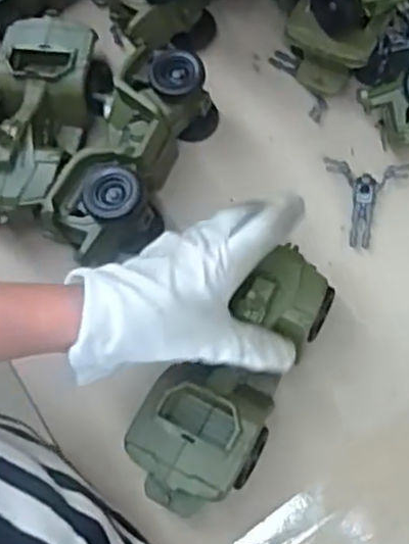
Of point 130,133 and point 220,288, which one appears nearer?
point 220,288

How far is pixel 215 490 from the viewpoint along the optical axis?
18.29 inches

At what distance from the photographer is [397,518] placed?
503 mm

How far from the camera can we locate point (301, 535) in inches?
20.10

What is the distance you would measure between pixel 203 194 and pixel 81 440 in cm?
21.5

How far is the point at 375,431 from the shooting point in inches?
20.77

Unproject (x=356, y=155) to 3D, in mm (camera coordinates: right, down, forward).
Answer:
(131, -100, 588)

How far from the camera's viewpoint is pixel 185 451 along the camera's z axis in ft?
1.555

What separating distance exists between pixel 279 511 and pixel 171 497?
0.081 m

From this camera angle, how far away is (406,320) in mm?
549

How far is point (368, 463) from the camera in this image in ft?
1.706

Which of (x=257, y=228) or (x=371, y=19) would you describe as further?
(x=371, y=19)

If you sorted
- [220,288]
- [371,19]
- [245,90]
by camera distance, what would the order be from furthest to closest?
[245,90] → [371,19] → [220,288]

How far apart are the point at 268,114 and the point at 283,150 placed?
4.1cm

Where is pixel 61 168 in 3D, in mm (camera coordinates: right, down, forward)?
(-105, -79, 547)

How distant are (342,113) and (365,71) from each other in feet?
0.142

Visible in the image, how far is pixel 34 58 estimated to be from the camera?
1.974 feet

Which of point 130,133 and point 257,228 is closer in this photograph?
point 257,228

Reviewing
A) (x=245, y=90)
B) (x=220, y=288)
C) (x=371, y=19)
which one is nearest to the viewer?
(x=220, y=288)

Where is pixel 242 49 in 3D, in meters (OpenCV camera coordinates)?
(0.037, -0.210, 0.650)

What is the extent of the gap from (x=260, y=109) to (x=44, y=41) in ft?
0.626

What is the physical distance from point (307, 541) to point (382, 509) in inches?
2.27

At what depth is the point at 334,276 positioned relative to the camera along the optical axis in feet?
1.850
